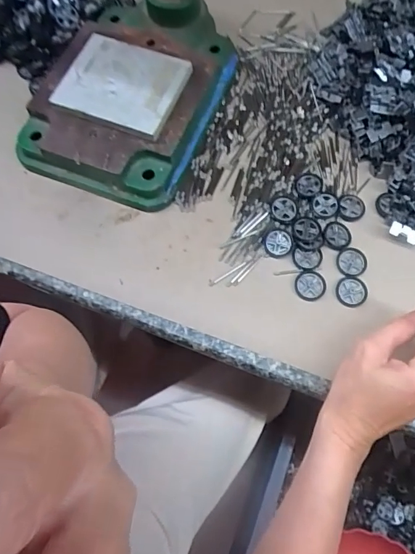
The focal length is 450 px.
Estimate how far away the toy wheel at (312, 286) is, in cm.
41.2
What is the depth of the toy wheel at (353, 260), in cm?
42.2
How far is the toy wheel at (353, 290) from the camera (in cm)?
40.9
